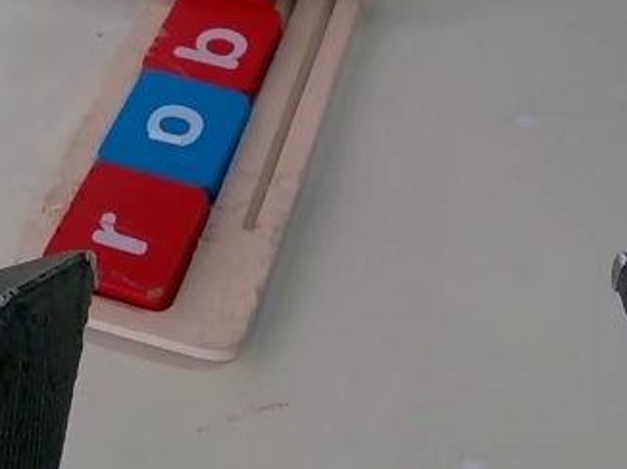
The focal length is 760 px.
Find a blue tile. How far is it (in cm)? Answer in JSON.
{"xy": [175, 131], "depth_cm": 18.9}
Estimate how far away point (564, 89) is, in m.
0.205
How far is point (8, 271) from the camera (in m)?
0.084
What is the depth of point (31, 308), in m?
0.079
